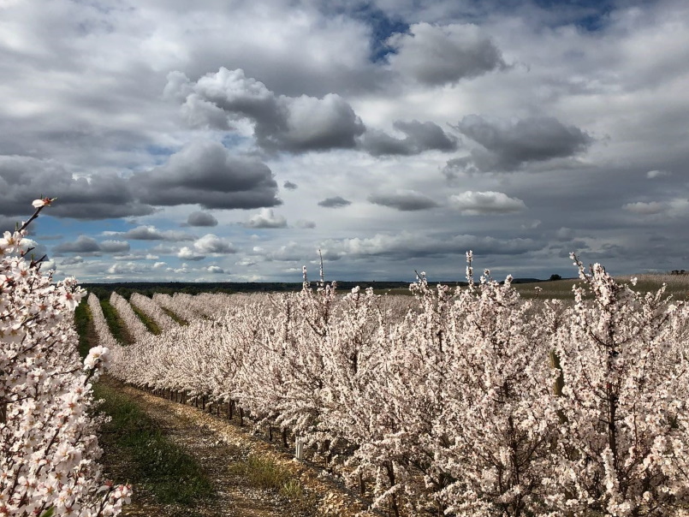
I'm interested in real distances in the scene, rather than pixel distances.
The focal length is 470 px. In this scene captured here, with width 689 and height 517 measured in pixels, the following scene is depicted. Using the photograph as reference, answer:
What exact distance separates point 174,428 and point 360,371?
17.0 metres

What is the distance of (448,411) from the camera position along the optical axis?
930 cm

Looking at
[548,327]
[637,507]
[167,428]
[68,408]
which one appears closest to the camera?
[68,408]

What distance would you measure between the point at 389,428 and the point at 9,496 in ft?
24.1

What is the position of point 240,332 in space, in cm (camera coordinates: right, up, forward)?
(-579, -411, 2596)

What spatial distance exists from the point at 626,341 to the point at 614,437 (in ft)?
4.68

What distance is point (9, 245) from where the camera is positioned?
13.1 ft

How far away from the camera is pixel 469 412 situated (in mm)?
7371

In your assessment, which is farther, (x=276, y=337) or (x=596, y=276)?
(x=276, y=337)

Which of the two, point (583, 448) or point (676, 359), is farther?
point (676, 359)

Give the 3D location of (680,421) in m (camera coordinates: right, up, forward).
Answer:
(4.93, -2.39, 6.95)

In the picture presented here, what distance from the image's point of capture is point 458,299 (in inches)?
489

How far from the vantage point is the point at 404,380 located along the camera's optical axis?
10.6 m

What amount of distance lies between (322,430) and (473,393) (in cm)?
936

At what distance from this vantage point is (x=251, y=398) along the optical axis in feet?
62.4

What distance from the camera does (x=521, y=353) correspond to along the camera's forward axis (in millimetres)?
8241

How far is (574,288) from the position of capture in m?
7.75

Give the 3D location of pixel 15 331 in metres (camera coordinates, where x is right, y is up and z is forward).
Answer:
(-3.07, -0.68, 4.35)

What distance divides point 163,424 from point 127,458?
6727 mm

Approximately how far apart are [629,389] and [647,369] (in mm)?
661

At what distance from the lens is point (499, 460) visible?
24.5 feet

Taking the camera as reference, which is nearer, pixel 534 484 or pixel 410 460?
pixel 534 484

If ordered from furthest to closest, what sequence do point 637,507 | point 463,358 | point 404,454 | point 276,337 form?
point 276,337 → point 404,454 → point 463,358 → point 637,507
